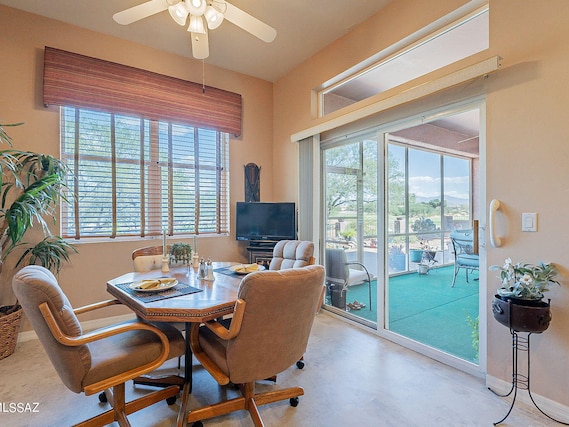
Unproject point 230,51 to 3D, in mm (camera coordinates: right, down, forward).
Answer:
(-694, -2057, 3596)

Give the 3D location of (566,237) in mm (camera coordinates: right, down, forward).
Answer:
(1753, 150, 1865)

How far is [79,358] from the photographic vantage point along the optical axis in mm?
1371

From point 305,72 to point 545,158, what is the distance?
287cm

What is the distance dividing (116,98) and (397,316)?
13.3 ft

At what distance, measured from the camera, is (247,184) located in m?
4.24

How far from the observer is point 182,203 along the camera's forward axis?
376cm

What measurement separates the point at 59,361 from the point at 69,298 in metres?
2.11

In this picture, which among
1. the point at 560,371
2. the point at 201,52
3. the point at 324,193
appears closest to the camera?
the point at 560,371

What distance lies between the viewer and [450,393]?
6.98 feet

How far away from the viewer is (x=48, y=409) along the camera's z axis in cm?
184

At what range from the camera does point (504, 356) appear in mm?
2130

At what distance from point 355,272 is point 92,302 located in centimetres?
312

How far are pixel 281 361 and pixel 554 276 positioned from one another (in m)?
1.82

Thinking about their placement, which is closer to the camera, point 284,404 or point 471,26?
point 284,404

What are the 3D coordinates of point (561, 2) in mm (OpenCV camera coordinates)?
(1738, -1329, 1881)

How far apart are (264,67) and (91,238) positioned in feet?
10.4

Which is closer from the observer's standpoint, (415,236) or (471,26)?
(471,26)

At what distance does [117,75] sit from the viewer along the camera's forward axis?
127 inches

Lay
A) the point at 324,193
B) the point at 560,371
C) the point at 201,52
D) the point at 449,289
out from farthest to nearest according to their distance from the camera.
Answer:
the point at 324,193 → the point at 449,289 → the point at 201,52 → the point at 560,371

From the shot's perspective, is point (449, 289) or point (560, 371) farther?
point (449, 289)

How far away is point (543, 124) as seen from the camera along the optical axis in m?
1.95

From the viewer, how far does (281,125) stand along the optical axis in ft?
14.4
